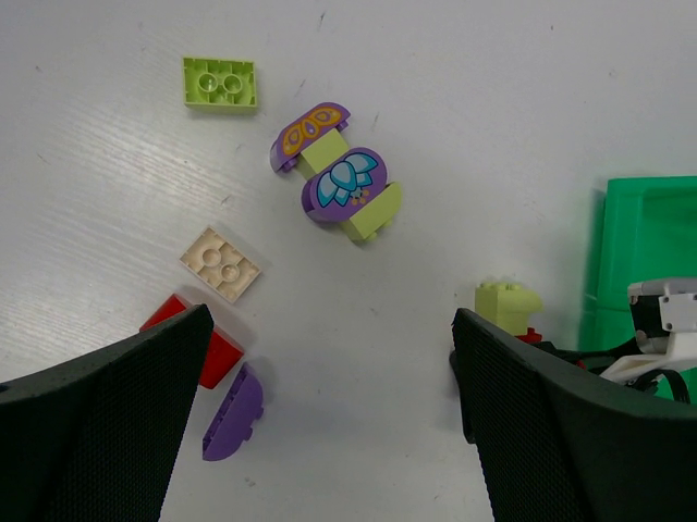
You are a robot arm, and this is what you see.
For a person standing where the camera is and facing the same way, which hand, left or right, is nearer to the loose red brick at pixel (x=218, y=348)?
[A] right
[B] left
B
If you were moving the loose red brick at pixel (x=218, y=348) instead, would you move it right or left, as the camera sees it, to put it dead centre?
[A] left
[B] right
B
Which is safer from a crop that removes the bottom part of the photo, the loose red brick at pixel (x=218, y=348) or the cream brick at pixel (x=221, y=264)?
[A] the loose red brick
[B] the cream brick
B
